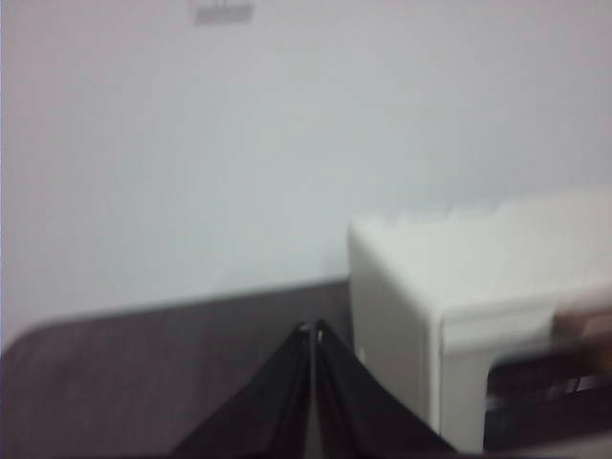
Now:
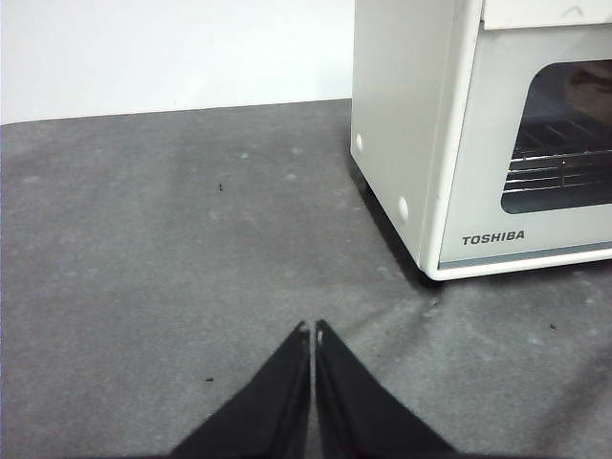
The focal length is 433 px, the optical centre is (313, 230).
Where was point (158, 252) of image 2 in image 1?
out of view
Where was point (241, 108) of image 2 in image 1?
[254, 294]
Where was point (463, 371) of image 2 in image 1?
out of view
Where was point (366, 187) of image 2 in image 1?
hidden
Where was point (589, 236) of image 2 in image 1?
out of view
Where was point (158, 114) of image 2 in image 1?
[181, 305]
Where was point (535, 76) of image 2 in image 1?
[488, 374]
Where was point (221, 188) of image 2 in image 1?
hidden
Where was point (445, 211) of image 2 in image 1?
out of view
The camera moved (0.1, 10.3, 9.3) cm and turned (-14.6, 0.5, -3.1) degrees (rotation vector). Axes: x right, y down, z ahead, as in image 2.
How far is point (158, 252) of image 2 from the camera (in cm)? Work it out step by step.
In image 1: out of view, so can't triangulate
Estimated depth ≈ 36.0 cm
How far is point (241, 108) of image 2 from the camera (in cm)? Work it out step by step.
In image 1: (254, 294)
Lens distortion: small
With the camera's turn undone = (254, 294) rotated by (14.6, -0.5, 3.1) degrees = (250, 180)
Parallax in y = 180 - 108 = 72 px
Pixels from centre = 180 - 230 = -50 px
Depth = (focal length × move down - pixels from centre × move ahead) / parallax = (433 × 10.3 - (-50) × 9.3) / 72 = (4459.9 - (-465)) / 72 = 4924.9 / 72 = 68.4 cm
